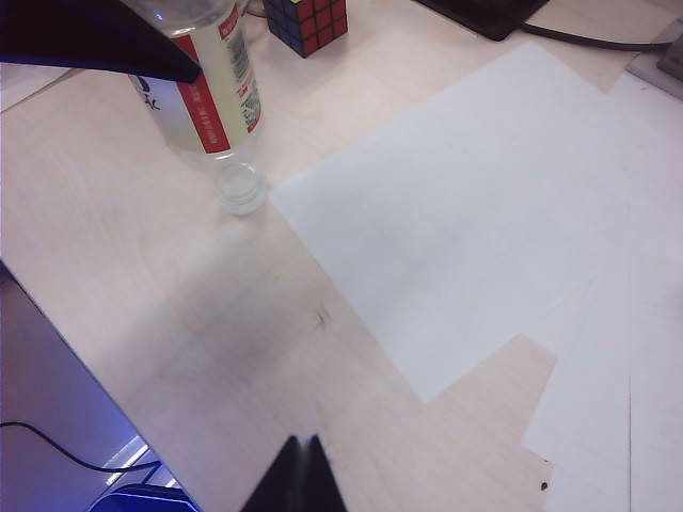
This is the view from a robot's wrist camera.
**Depth of the spot at pixel column 332, row 213 from the viewer? Roughly is fine. Don't use digits.**
Three hundred ninety millimetres.

**What's the depth of the spot at pixel column 639, row 342 in this frame? Roughly is fine. Don't use digits.**
Three hundred twenty-eight millimetres.

**closest to cam between the bottle near column 208, row 90 and the spot at pixel column 196, row 382?**
The bottle near column 208, row 90.

